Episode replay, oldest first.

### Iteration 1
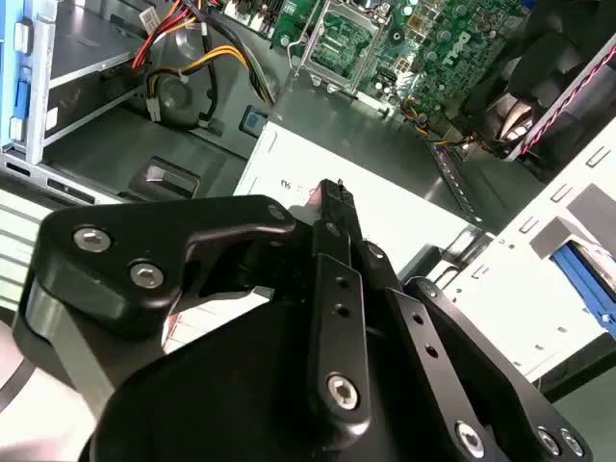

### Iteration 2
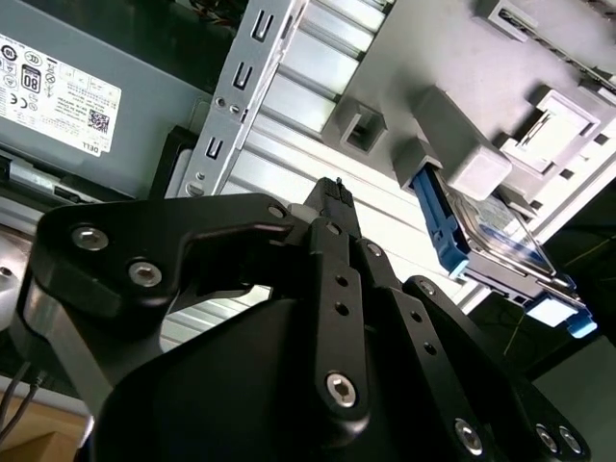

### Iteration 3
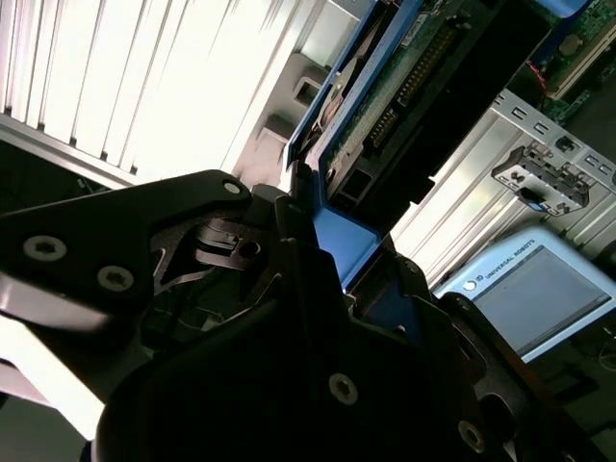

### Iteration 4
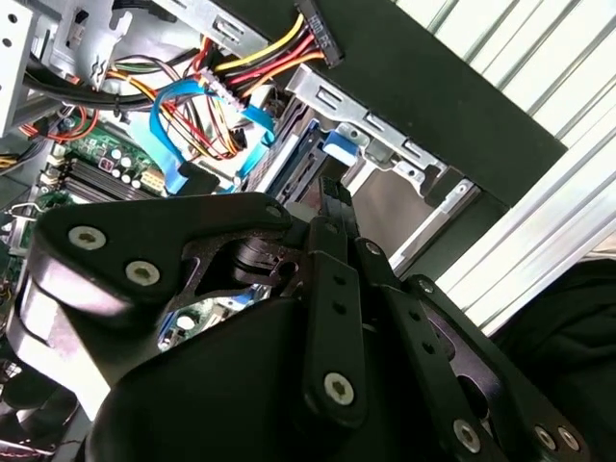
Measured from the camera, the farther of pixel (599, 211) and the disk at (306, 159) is pixel (599, 211).
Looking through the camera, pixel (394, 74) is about 0.150 meters away.
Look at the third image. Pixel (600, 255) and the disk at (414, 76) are 0.590 meters apart.
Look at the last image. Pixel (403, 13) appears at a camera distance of 0.139 meters.
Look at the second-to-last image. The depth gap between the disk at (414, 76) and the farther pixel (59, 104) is 0.338 meters.
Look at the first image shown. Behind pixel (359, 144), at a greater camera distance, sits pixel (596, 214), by 0.085 meters.
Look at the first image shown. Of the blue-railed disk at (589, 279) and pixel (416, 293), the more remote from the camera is the blue-railed disk at (589, 279).
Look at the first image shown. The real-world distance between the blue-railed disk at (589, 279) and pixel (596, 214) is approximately 0.056 meters.
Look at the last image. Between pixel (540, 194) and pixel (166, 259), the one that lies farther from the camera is pixel (540, 194).
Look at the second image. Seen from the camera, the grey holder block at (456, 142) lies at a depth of 0.233 meters.
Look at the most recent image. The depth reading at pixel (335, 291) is 0.090 meters.
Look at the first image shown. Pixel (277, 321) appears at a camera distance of 0.084 meters.
